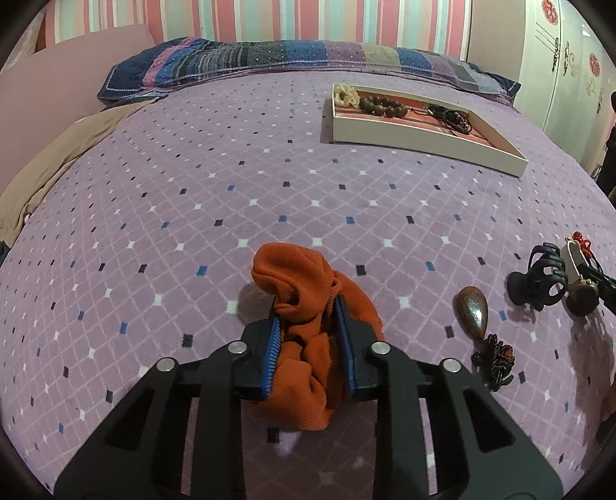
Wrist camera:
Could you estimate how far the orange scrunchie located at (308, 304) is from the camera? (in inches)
3.9 in
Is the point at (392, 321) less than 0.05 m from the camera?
no
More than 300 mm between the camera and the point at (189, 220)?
no
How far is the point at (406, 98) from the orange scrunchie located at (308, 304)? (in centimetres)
51.7 cm
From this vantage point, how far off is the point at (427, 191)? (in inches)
8.7 in
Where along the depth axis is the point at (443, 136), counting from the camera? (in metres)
0.258 m
